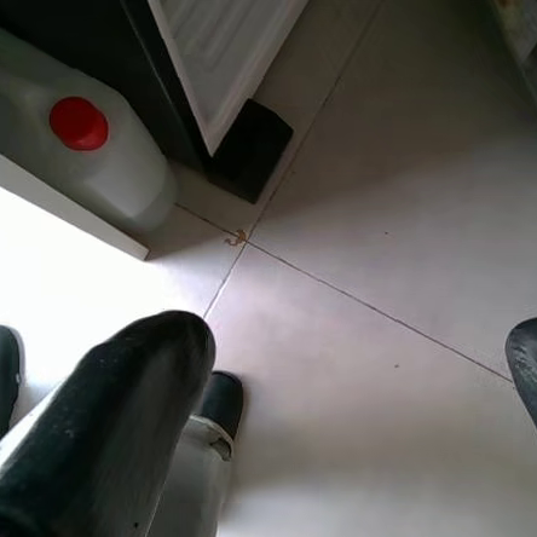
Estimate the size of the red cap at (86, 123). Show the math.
True span ≈ 4.5 cm
Edge pixels: (50, 123), (108, 123)
Span in pixels = 108 - 50 = 58 px
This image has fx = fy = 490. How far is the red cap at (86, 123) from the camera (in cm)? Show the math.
Distance from the camera = focal length · true span / span in pixels = 490 · 4.5 / 58 = 38.0 cm
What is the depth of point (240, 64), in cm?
54.5
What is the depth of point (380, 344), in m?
0.63
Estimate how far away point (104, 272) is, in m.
0.61
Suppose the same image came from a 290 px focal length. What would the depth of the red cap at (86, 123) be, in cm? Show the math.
Distance from the camera = focal length · true span / span in pixels = 290 · 4.5 / 58 = 22.5 cm
